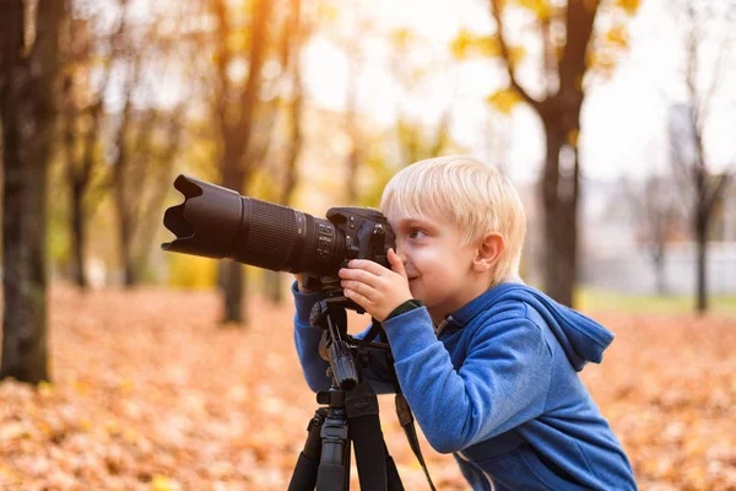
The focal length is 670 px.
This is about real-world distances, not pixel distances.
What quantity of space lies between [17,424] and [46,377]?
120 cm

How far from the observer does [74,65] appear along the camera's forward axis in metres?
11.8

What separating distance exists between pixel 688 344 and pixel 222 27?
831cm

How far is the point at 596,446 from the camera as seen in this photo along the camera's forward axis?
179cm

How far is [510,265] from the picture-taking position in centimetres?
190

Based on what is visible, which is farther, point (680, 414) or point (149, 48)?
point (149, 48)

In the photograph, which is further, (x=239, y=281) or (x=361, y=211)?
(x=239, y=281)

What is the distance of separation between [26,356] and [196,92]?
14096 mm

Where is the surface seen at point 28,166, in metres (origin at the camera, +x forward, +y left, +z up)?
(4.69, 2.39, 0.56)

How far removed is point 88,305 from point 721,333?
11.0 m

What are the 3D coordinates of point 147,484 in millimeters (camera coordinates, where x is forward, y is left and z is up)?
(3273, 1082, -1172)

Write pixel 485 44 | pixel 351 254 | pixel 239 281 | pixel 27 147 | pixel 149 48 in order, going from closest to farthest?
pixel 351 254 → pixel 27 147 → pixel 485 44 → pixel 239 281 → pixel 149 48

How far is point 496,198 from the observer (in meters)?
1.79

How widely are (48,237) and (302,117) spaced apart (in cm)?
1277

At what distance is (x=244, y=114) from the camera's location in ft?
32.6

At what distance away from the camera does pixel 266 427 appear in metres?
4.77

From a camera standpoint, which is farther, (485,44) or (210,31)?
(210,31)

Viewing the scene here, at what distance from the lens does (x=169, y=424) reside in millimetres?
4348

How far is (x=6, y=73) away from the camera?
15.1 feet

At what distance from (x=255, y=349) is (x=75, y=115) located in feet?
25.4

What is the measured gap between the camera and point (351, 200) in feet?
68.4

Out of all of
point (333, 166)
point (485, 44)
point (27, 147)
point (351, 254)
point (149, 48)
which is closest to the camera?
point (351, 254)

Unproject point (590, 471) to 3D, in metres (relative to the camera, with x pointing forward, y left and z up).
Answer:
(1.74, -0.58, -0.59)
